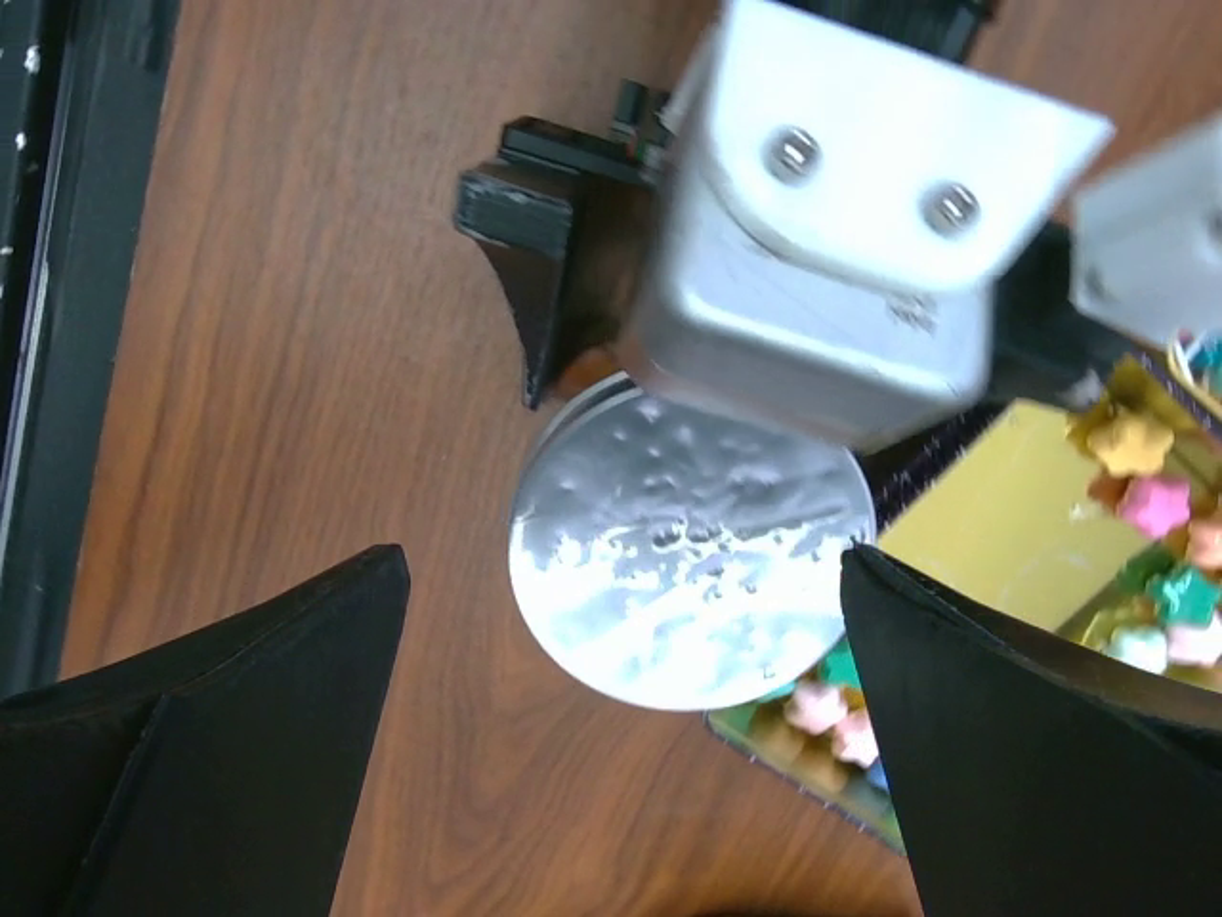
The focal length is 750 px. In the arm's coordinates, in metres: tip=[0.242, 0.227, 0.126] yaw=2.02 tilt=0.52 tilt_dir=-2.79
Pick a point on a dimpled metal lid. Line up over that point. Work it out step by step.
Dimpled metal lid: at (680, 535)
Where the gripper would land: (615, 520)
Error right in the image: about 0.015 m
Error up in the image: about -0.004 m
Image right, in the arm's axes = (cos(yaw), sin(yaw)) = (cos(2.02), sin(2.02)) = (-0.434, 0.901)
Image up, in the arm's axes = (-sin(yaw), cos(yaw)) = (-0.901, -0.434)
Move = error right * image right + error up * image up = 0.015 * (-0.434, 0.901) + (-0.004) * (-0.901, -0.434) = (-0.003, 0.015) m
Goal = tip + move = (0.242, 0.227) + (-0.003, 0.015) = (0.239, 0.242) m
Distance to move = sqrt((-0.003)^2 + 0.015^2) = 0.015 m
Lined up already (within 0.02 m)? 0.015 < 0.02, so yes
